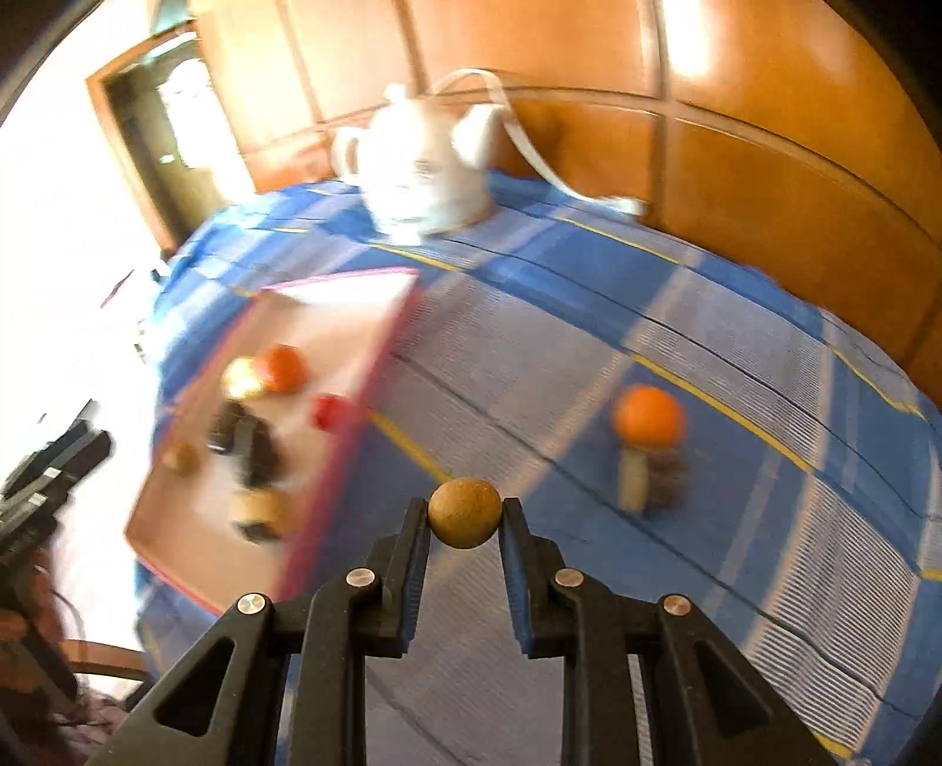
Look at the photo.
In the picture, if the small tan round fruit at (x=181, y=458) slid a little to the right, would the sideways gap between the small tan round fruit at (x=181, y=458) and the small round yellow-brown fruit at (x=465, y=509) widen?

no

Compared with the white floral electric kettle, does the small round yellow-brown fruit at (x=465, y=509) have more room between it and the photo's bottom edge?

no

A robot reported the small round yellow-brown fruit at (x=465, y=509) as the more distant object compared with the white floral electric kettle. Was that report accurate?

no

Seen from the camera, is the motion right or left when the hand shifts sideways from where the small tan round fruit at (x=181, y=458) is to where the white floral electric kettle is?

right

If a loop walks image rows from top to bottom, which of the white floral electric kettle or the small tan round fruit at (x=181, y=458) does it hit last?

the small tan round fruit

